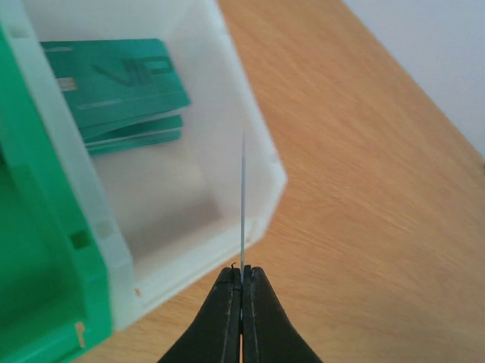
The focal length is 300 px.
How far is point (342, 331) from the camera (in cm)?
31.1
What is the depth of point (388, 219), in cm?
41.2
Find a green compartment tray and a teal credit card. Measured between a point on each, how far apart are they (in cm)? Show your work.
Green compartment tray: at (54, 302), depth ≈ 17.3 cm
Teal credit card: at (111, 81), depth ≈ 18.9 cm
Difference in the image plane ≈ 13.9 cm
Depth difference = 18.9 - 17.3 = 1.6 cm
Straight-line distance = √(difference in the image plane² + depth difference²) = √(13.9² + 1.6²) = 14.0 cm
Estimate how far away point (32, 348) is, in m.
0.129
